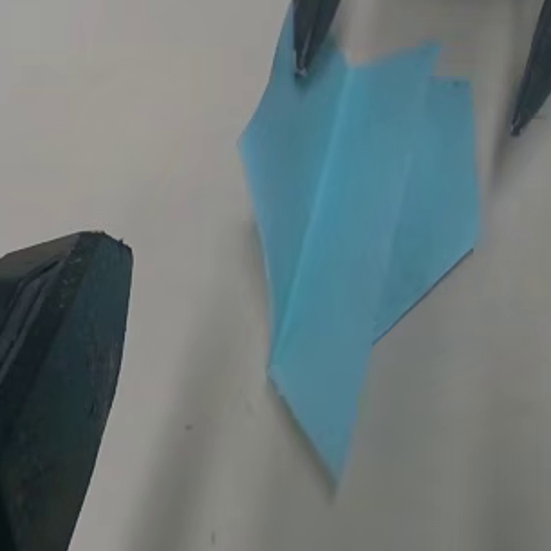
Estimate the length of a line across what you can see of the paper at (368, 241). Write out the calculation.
Actual span ≈ 6.3 cm
Edge pixels: (265, 248), (476, 235)
Span in the image = sqrt((476 - 265)^2 + (248 - 235)^2) = 211 px
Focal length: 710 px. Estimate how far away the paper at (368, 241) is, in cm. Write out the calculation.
Distance = focal length * actual span / span in the image = 710 * 6.3 / 211 = 21.2 cm
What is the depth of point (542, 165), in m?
0.222
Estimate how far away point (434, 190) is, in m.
0.220
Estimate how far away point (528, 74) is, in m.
0.206
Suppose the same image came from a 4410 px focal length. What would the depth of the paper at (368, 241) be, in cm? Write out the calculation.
Distance = focal length * actual span / span in the image = 4410 * 6.3 / 211 = 131.7 cm
